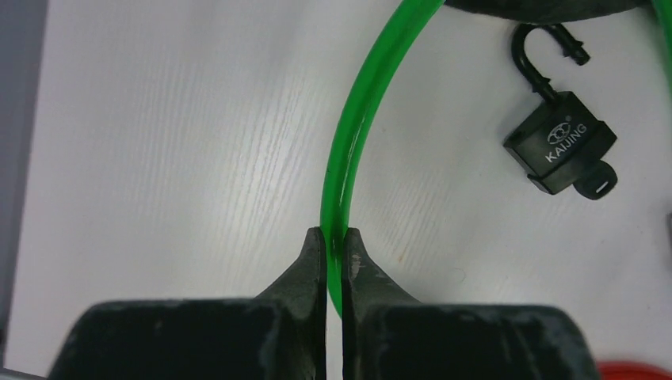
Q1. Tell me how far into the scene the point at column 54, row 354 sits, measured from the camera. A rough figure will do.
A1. 0.28 m

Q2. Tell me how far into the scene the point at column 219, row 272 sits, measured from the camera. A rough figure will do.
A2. 0.27 m

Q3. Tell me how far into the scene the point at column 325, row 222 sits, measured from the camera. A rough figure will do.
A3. 0.13 m

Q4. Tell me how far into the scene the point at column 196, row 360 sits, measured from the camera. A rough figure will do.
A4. 0.03 m

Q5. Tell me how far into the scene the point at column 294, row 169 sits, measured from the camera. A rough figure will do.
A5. 0.25 m

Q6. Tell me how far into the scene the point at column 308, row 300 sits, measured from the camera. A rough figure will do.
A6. 0.08 m

